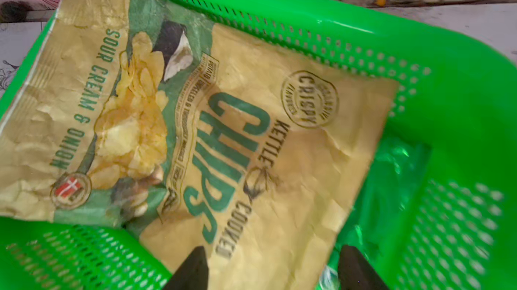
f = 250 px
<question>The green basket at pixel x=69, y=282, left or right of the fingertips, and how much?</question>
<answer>14.5 cm to the left.</answer>
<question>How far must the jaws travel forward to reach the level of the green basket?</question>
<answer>4.4 cm.</answer>
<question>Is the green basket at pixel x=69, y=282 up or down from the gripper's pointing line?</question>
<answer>Down.</answer>
